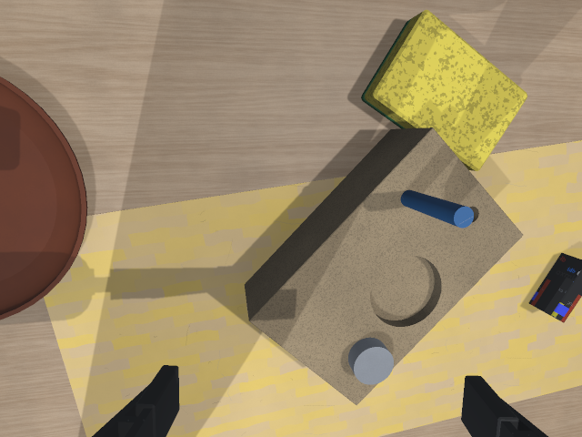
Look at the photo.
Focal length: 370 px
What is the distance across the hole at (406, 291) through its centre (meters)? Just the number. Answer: 0.051
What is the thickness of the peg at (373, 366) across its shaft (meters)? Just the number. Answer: 0.027
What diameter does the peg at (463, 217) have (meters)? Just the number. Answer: 0.011
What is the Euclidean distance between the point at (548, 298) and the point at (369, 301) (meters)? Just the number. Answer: 0.192
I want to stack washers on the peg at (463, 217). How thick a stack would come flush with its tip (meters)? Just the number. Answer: 0.056
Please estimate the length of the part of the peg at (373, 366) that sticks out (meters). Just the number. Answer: 0.012
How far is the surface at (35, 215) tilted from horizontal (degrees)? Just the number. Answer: 0
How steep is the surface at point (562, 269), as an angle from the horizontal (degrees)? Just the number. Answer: 90
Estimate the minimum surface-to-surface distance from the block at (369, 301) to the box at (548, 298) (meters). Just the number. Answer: 0.101
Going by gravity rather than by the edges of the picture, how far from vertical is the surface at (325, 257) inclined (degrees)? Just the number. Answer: 90
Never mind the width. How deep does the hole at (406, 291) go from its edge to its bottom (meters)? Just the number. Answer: 0.009
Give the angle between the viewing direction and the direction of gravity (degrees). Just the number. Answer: 16
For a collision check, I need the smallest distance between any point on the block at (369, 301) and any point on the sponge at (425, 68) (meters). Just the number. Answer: 0.005
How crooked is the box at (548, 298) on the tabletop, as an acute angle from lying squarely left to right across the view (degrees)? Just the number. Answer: 60
